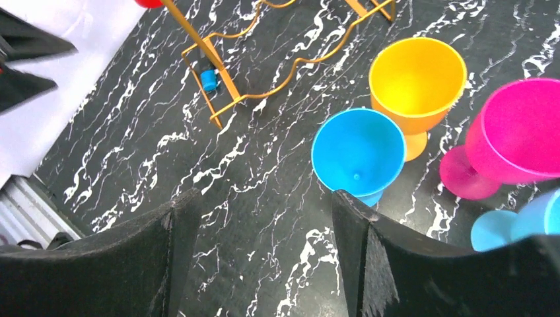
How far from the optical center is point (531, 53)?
399 mm

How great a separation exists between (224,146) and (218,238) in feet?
0.496

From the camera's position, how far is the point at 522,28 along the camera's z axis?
1.350ft

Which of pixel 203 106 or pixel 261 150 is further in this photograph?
pixel 203 106

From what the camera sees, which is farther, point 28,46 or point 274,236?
point 274,236

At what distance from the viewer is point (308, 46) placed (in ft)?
1.636

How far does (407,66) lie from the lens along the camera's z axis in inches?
12.23

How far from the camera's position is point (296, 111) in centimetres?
47.0

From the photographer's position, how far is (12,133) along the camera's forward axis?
56.2 cm

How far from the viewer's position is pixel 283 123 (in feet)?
1.545

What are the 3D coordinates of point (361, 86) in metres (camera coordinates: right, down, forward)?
(0.128, -0.119, 0.453)

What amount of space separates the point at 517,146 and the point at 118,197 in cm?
59.5

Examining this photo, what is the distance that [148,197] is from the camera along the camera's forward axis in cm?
50.3

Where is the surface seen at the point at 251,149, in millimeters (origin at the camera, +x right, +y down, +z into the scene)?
(-48, -20, 474)

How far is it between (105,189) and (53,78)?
26.2cm

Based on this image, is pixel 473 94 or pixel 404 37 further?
pixel 404 37

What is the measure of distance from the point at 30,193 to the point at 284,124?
0.551 metres

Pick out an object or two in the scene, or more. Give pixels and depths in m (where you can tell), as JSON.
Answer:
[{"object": "pink glass", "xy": [518, 132]}, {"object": "small blue tag", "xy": [209, 80], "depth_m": 0.519}, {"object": "blue wine glass", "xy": [358, 153]}, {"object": "yellow glass", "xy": [416, 76]}]
